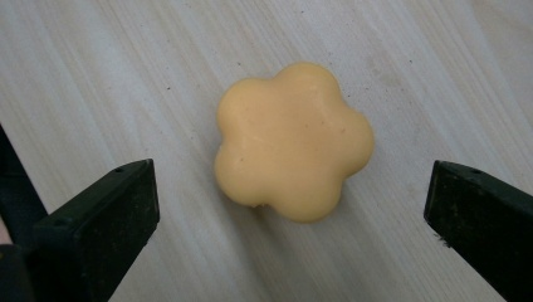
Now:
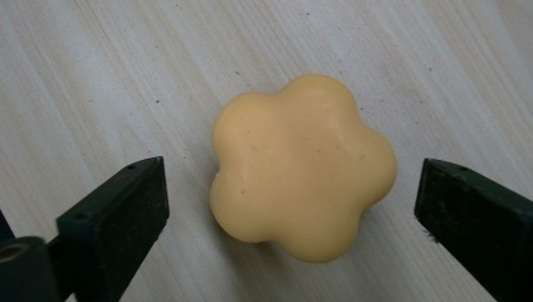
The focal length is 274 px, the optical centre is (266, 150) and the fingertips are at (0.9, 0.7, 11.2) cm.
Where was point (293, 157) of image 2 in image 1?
[284, 131]
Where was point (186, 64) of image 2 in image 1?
[194, 56]
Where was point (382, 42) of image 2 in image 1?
[368, 36]
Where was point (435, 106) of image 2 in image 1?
[415, 93]
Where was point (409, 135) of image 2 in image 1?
[391, 119]
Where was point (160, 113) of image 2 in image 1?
[170, 99]
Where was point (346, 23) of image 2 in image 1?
[336, 20]
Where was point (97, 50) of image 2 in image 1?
[116, 44]
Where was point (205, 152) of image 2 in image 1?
[210, 133]
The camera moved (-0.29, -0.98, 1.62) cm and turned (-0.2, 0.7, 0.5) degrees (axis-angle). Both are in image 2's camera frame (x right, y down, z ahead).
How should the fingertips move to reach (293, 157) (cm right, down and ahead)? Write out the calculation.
Same point in image 1: (284, 131)
Lens distortion: small
With the camera's turn undone = (284, 131) rotated by (0.2, -0.7, -0.5) degrees = (280, 130)
Disparity in y = 130 − 157 = -27 px
Pixels from centre = 130 − 150 = -20 px
Depth = (focal length × move down − pixels from centre × move ahead) / disparity = (274 × (-0.98) − (-20) × 1.62) / (-27) = (-268.52 − (-32.4)) / (-27) = -236.12 / (-27) = 8.7 cm
Right of the camera = (x − centre x) × depth / focal length = (293 − 266) × 8.7 / 274 = 0.9 cm
Down from the camera = (y − centre y) × depth / focal length = (157 − 150) × 8.7 / 274 = 0.2 cm
Offset = (right, down, depth) − fingertips = (0.9, 0.2, 8.7) − (0.9, 0.7, 11.2) = (0.0, -0.5, -2.5) cm
Would the fingertips close on that exact spot? maybe
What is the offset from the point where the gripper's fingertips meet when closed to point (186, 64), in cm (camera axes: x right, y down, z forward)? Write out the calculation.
Same point in image 1: (194, 56)
Lens distortion: small
With the camera's turn undone = (194, 56) rotated by (0.2, -0.7, -0.5) degrees = (189, 55)
Disparity in y = 55 − 64 = -9 px, too small to triangulate
Estimated depth ≈ 12.5 cm
Right of the camera = (x − centre x) × depth / focal length = (186 − 266) × 12.5 / 274 = -3.6 cm
Down from the camera = (y − centre y) × depth / focal length = (64 − 150) × 12.5 / 274 = -3.9 cm
Offset = (right, down, depth) − fingertips = (-3.6, -3.9, 12.5) − (0.9, 0.7, 11.2) = (-4.5, -4.6, 1.3) cm
Would the fingertips close on that exact spot? no
